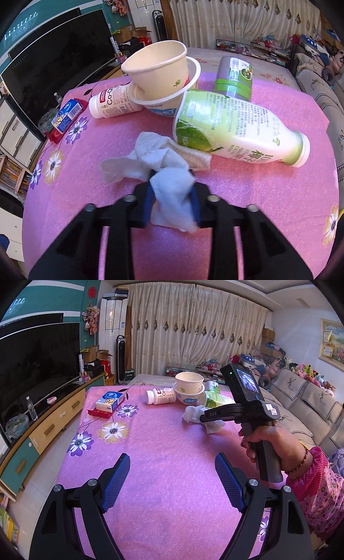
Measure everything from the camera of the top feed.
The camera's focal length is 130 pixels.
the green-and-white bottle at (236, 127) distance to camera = 10.0 cm
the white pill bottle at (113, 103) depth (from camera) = 17.9 cm
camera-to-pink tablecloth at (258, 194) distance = 10.8 cm
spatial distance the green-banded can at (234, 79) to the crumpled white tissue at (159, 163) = 12.4 cm
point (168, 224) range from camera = 9.9 cm
